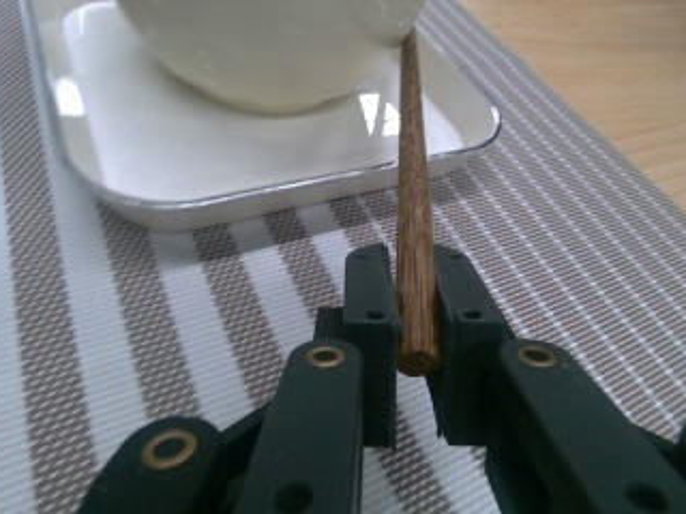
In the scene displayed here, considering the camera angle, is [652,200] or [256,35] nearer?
[256,35]

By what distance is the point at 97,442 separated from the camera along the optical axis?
0.101 meters

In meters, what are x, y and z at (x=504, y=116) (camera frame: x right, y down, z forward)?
(0.076, -0.066, 0.215)

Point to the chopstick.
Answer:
(414, 183)

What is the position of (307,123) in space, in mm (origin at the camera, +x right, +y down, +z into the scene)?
(-13, -51, 178)

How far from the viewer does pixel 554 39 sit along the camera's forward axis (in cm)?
28.2

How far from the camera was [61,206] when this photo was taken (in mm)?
137

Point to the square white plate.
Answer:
[224, 183]

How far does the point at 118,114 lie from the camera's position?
161 mm

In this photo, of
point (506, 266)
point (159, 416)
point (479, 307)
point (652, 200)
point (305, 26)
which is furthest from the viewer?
point (652, 200)

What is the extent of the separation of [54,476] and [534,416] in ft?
0.310

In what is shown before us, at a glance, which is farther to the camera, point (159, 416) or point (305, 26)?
point (305, 26)

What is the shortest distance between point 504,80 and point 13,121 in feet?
0.697

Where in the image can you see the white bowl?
[266, 41]

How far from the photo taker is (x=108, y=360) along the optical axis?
0.112 meters

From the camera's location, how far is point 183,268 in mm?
132

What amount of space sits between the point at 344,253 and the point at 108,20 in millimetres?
145

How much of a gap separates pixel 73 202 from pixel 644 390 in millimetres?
179

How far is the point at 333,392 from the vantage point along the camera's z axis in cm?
6.3

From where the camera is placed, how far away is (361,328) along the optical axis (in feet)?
0.251
